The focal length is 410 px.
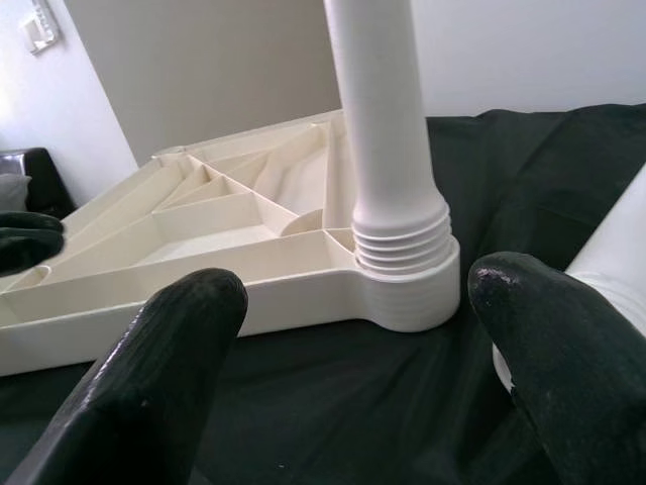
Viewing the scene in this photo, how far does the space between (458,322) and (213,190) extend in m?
0.286

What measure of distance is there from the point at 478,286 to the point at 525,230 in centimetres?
16.3

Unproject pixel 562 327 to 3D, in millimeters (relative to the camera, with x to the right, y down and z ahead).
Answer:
(41, 15, 69)

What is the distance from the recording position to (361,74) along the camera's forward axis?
0.535 feet

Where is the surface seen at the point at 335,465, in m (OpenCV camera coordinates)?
(0.004, 0.082, 0.146)

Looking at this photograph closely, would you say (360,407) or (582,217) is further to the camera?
(582,217)

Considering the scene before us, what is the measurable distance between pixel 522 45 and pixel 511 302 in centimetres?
43.9

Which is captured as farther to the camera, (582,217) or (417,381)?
(582,217)

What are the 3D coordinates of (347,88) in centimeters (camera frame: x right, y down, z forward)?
(1.0, -6.3, 17.0)

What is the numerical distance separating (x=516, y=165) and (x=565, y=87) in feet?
0.517

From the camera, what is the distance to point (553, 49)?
409 mm

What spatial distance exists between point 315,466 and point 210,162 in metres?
0.407

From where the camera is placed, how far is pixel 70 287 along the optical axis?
248mm

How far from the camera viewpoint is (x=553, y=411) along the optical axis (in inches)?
2.74

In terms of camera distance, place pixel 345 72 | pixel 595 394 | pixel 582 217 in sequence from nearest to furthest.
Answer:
pixel 595 394 → pixel 345 72 → pixel 582 217

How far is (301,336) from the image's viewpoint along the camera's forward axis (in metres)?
0.215

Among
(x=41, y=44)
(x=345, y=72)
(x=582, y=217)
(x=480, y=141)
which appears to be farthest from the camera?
(x=41, y=44)

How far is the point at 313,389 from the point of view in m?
0.181

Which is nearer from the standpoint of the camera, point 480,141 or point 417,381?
point 417,381

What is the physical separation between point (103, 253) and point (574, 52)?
1.547 feet

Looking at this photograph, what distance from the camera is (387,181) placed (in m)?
0.182

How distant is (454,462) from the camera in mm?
135

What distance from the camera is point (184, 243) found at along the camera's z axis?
0.352m
